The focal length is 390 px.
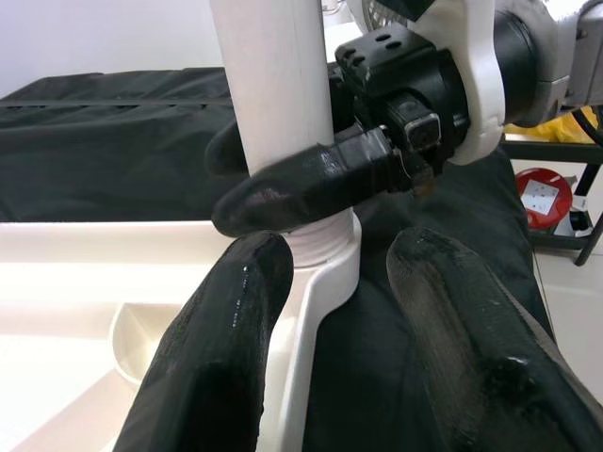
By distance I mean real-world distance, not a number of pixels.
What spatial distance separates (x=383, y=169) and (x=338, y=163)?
17 millimetres

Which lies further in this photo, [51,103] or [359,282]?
[51,103]

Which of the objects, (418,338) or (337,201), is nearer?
(418,338)

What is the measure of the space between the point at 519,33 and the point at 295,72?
89 millimetres

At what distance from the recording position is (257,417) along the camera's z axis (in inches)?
2.60

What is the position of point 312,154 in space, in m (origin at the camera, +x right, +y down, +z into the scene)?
(0.003, -0.027, 0.145)

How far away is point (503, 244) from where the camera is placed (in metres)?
0.206

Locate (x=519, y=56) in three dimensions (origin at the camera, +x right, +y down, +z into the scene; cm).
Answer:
(8.3, -6.5, 14.7)

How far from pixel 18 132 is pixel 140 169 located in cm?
17.5

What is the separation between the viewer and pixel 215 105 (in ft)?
1.239

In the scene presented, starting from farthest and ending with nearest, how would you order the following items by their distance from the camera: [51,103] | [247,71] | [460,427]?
[51,103], [247,71], [460,427]

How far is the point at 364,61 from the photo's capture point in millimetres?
150

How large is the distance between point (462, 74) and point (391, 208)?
106 mm

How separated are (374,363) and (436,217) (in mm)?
106

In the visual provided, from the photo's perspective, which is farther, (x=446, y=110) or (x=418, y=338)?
(x=446, y=110)

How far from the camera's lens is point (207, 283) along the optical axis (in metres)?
0.072

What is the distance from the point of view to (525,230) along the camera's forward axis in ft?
0.697

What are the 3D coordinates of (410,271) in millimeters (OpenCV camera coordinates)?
(23, 10, 82)

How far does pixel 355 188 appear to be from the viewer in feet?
0.472

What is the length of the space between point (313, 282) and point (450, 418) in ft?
0.328

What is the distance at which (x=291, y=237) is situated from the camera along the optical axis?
0.163 m

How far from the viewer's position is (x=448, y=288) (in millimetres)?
68

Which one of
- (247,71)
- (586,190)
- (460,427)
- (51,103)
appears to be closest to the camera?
(460,427)
